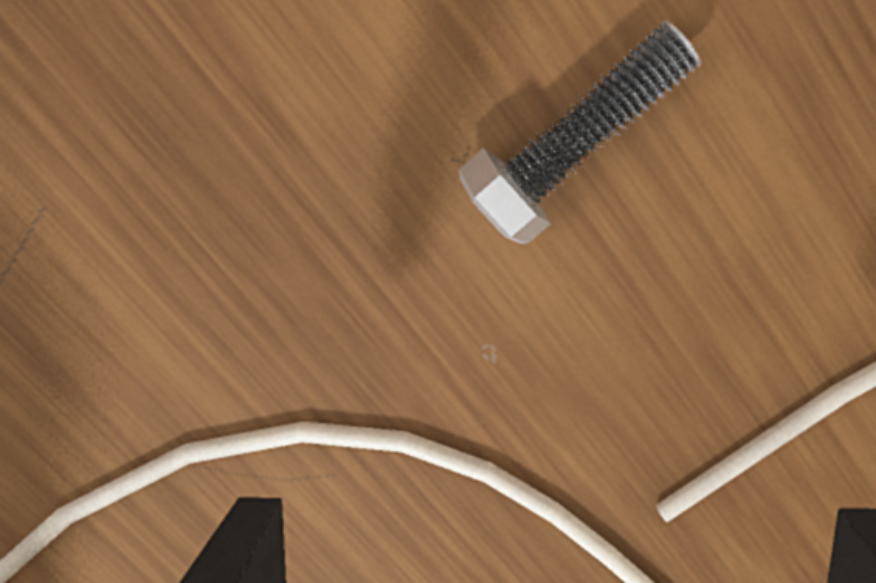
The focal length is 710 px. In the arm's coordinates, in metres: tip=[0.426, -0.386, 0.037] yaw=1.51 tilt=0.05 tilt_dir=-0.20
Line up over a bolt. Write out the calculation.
Bolt: pixel (599, 115)
Spot straight below the gripper: (543, 410)
Gap right in the picture: about 0.006 m
Gap up in the picture: about 0.060 m
Picture right, in the arm's axes = (cos(yaw), sin(yaw)) = (cos(1.51), sin(1.51)) = (0.061, 0.998)
Picture up, in the arm's axes = (-sin(yaw), cos(yaw)) = (-0.998, 0.061)
Move = gap right * picture right + gap up * picture up = 0.006 * (0.061, 0.998) + 0.060 * (-0.998, 0.061) = (-0.060, 0.010) m
Goal = tip + move = (0.426, -0.386) + (-0.060, 0.010) = (0.366, -0.376) m
Distance to move = sqrt((-0.060)^2 + 0.010^2) = 0.061 m
Already lined up (within 0.02 m)? 0.061 >= 0.02, so no
